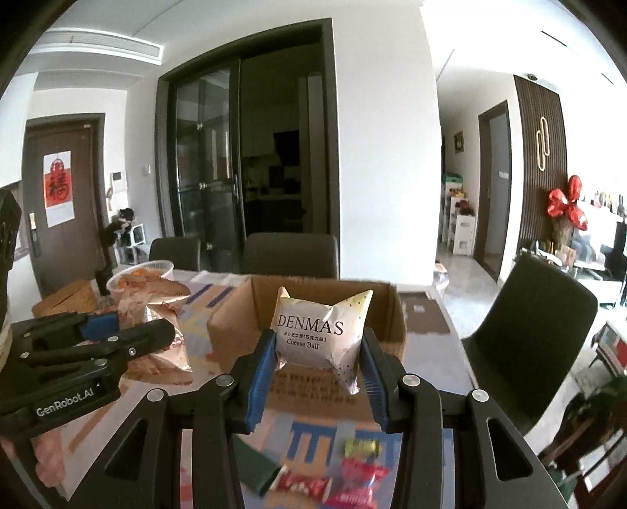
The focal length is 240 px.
The surface at x=267, y=143 closer than 70 centimetres to the lens? Return a boolean. false
The surface at x=435, y=162 closer than 50 centimetres to the lens? Return a boolean. false
The surface at x=301, y=460 closer than 40 centimetres to the lens? Return a boolean. true
The surface at x=511, y=208 closer than 380 centimetres to the lens? Return a boolean. true
The surface at x=410, y=217 closer than 260 centimetres to the lens? Return a boolean. true
The surface at x=167, y=118 closer than 72 centimetres to the lens? Return a boolean. false
